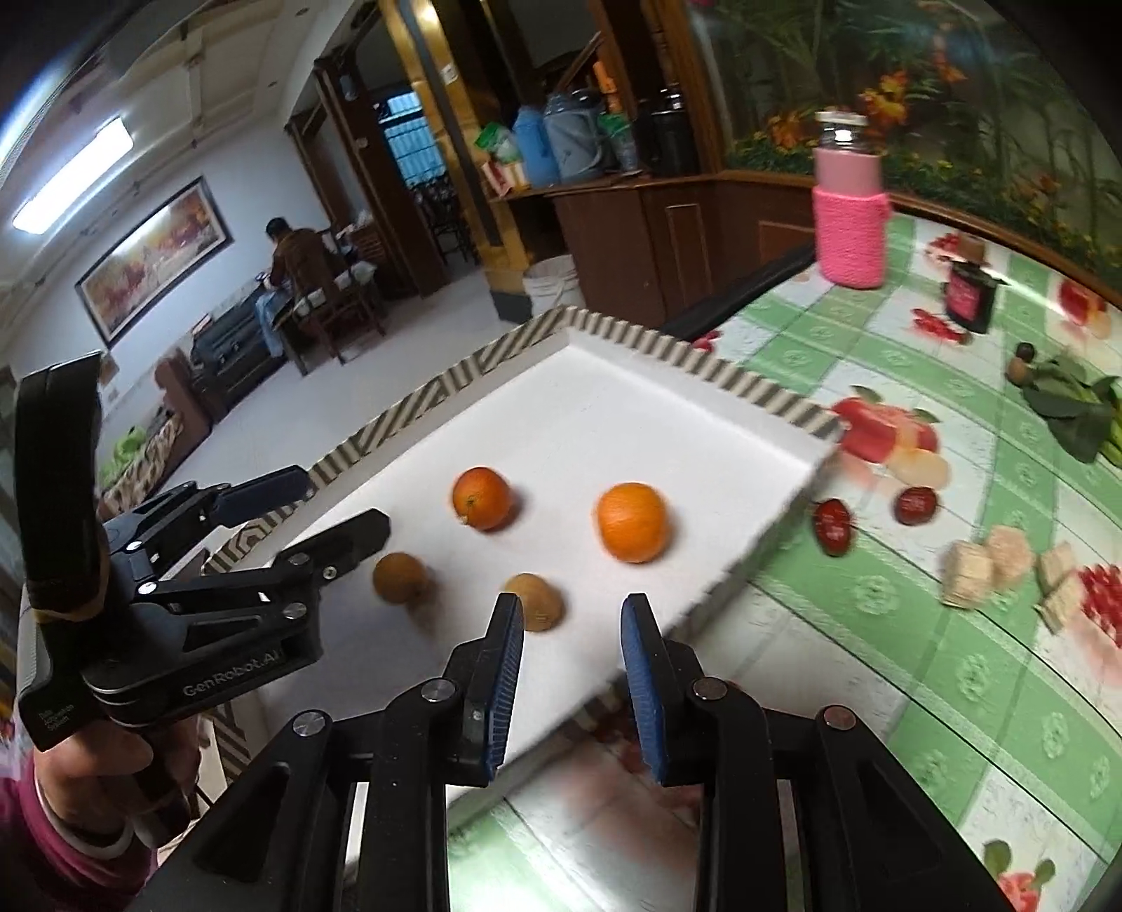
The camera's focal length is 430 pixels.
From the camera's view, is the claim 'the pink knitted jar at (850, 238) is not left of the brighter orange at (632, 520)' mistaken?
Answer:
no
If the screen darkens row by row starting at the bottom, which of the brighter orange at (632, 520) or the pink knitted jar at (850, 238) goes dark first?
Answer:
the brighter orange
Once the picture is rotated 180 degrees, which would have the larger top-origin y pixel value, the brighter orange at (632, 520) or the pink knitted jar at (850, 238)?
Answer:
the pink knitted jar
To stop the brighter orange at (632, 520) from being pushed sideways into the pink knitted jar at (850, 238), which side of the brighter orange at (632, 520) should a stopper go on, right or left, as the camera sees it?
Answer:
right
